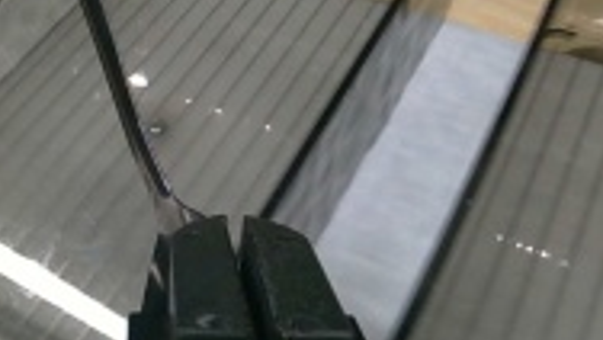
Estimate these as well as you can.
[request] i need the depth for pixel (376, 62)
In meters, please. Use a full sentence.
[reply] From the lens, pixel (376, 62) is about 0.214 meters away.
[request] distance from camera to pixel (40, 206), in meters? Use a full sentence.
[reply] The depth of pixel (40, 206) is 0.243 meters.
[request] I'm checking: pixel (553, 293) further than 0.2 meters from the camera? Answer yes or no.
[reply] Yes.
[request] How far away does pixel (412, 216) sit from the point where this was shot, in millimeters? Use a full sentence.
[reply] Along the camera's viewing axis, pixel (412, 216) is 256 millimeters out.
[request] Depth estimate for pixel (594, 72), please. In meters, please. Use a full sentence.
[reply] Relative to the camera, pixel (594, 72) sits at a depth of 0.308 meters.
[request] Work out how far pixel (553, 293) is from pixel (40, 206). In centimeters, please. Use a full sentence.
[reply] Pixel (40, 206) lies at a distance from pixel (553, 293) of about 17.7 centimeters.
